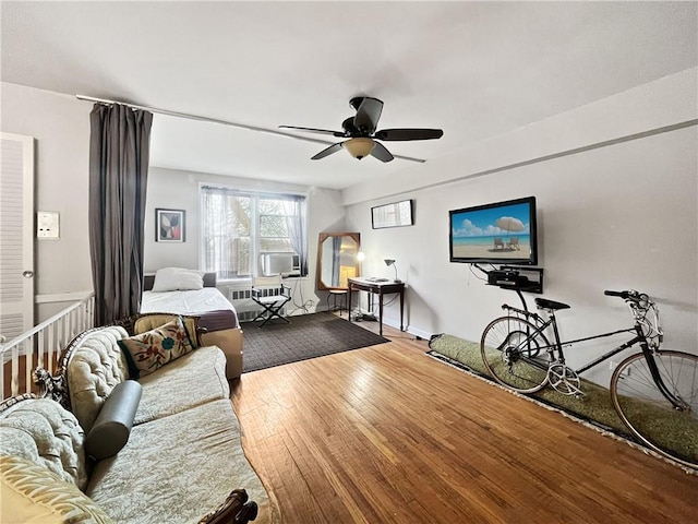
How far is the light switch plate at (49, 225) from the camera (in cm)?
208.2
